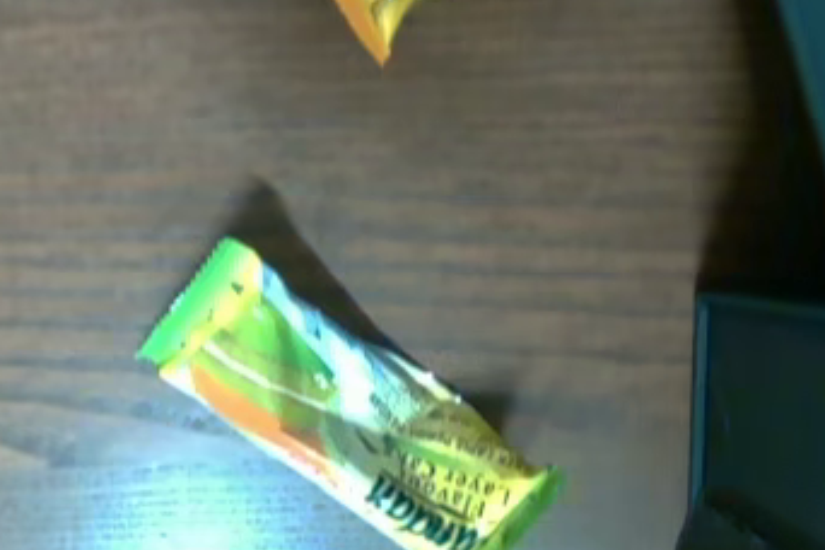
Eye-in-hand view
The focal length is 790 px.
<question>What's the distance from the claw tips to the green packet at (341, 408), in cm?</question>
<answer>13.2</answer>
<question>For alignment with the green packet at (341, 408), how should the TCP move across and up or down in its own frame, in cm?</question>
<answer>0.9 to the right / 7.0 down</answer>
